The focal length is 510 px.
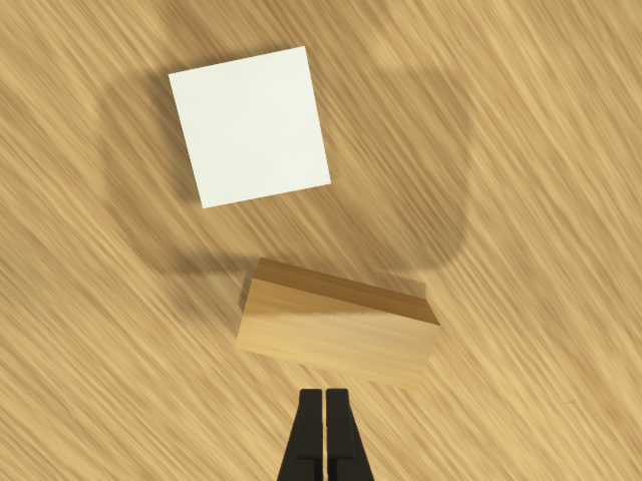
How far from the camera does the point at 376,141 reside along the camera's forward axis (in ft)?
0.712

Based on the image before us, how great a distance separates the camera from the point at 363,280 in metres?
0.233

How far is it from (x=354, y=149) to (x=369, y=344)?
82 millimetres

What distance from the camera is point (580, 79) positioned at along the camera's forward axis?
21.1cm

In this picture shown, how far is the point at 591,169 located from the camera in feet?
0.723

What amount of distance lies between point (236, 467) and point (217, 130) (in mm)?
169

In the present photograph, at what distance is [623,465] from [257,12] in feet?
0.916

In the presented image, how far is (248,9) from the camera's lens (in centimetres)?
20.3

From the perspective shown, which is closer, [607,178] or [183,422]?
[607,178]

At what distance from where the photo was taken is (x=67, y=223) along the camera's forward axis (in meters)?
0.226

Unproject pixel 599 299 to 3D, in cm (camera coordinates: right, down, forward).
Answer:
(12.9, 2.7, 23.6)

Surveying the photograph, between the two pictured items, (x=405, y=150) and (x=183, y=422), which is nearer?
(x=405, y=150)

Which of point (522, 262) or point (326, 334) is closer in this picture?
point (326, 334)

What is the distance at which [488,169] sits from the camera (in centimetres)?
22.0

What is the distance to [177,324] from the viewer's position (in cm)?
23.8

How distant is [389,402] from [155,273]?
12.8cm

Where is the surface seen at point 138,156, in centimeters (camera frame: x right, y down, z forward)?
(-7.8, -3.6, 21.8)
